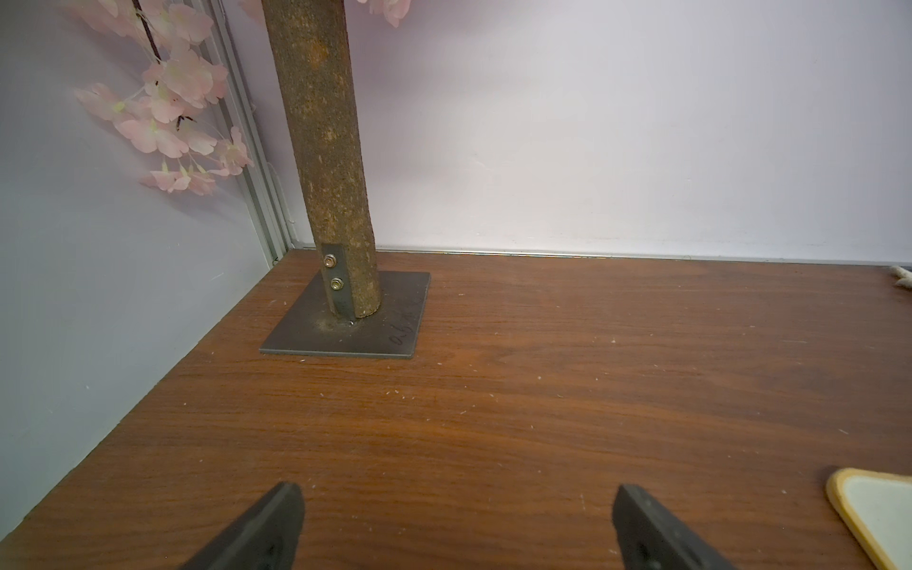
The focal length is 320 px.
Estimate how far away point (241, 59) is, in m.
0.38
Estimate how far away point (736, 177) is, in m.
0.41
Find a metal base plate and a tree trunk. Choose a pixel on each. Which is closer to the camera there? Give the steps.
Metal base plate: at (308, 331), depth ≈ 31.3 cm
Tree trunk: at (308, 34), depth ≈ 20.1 cm
Comparison: 20.1 < 31.3
Closer: tree trunk
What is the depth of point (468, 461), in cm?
21.1
